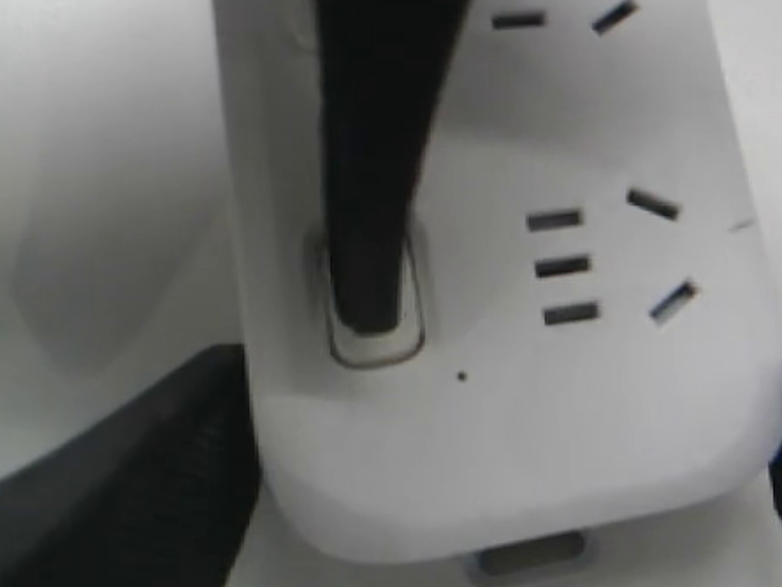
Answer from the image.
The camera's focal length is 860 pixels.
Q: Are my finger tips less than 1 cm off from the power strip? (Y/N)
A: N
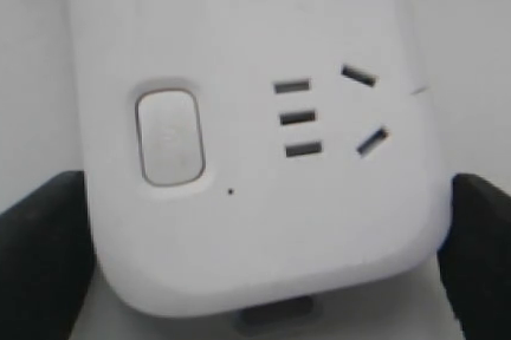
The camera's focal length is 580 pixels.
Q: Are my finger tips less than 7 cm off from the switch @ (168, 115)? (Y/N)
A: Y
